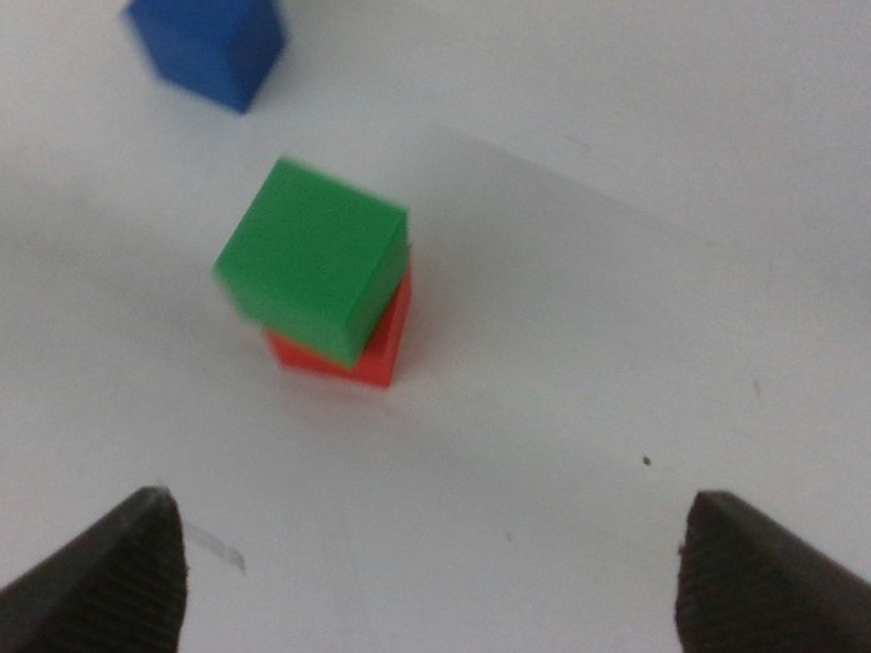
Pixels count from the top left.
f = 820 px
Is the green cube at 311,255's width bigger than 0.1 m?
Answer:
nope
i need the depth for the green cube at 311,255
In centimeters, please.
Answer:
29.0 cm
